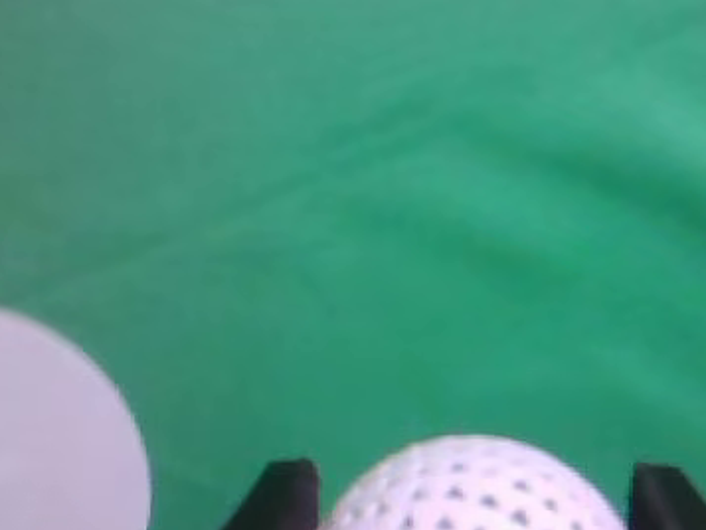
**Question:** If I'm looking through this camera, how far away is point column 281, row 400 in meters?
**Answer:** roughly 0.288 m

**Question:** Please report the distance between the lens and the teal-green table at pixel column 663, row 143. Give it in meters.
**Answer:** roughly 0.252 m

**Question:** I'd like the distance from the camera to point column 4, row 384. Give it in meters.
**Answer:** roughly 0.302 m

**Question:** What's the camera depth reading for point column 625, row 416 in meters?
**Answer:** roughly 0.262 m

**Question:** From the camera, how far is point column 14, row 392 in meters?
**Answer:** roughly 0.302 m

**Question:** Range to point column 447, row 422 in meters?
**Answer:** roughly 0.275 m

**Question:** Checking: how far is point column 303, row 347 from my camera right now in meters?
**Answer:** roughly 0.284 m

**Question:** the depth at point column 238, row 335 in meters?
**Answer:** roughly 0.289 m

